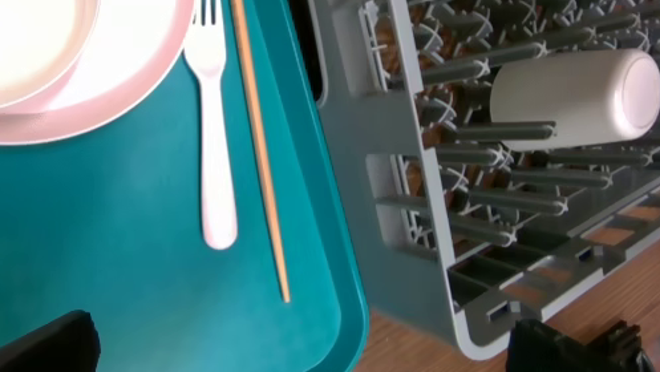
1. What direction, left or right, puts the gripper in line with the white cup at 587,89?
Hmm, right.
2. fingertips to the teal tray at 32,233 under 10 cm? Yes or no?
No.
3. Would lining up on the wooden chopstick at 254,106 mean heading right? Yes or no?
No.
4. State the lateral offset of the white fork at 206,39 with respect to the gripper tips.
5.8 cm left, more or less.
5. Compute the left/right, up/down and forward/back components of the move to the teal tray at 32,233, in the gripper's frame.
You'd move 14.6 cm left, 5.5 cm down and 12.5 cm forward.
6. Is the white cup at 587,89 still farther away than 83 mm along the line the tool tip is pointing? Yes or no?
Yes.
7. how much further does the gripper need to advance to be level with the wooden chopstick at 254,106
19.8 cm along the approach axis.
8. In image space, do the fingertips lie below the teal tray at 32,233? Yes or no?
Yes.
